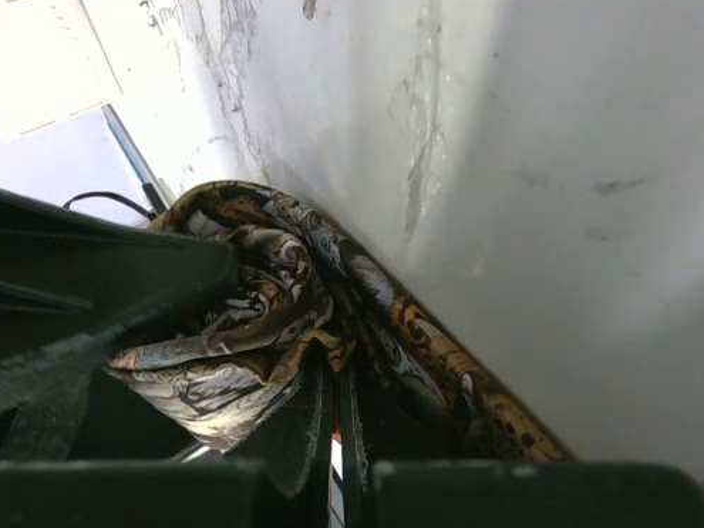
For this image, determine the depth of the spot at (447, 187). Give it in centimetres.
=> 7.7
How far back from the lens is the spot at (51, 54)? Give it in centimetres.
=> 37.4
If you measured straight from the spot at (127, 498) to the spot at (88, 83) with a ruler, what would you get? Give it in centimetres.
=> 42.8
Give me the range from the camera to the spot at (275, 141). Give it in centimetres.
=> 13.6
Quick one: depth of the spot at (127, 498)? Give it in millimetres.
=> 33
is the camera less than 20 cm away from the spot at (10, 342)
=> yes
